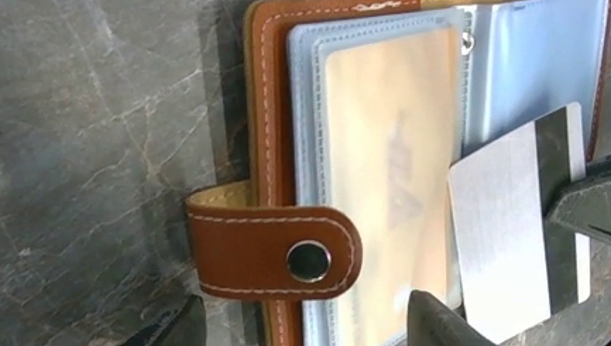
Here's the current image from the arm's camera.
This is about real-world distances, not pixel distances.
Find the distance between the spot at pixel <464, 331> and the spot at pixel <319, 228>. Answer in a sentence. Going straight from the spot at pixel <464, 331> to the spot at pixel <319, 228> covers 3.7 cm.
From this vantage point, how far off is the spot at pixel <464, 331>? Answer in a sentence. Along the camera's viewing axis, the spot at pixel <464, 331> is 11.2 cm out.
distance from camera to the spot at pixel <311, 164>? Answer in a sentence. The distance between the lens and the spot at pixel <311, 164> is 14.7 cm.
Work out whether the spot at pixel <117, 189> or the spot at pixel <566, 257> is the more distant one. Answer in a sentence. As for the spot at pixel <117, 189> and the spot at pixel <566, 257>, the farther away is the spot at pixel <566, 257>.
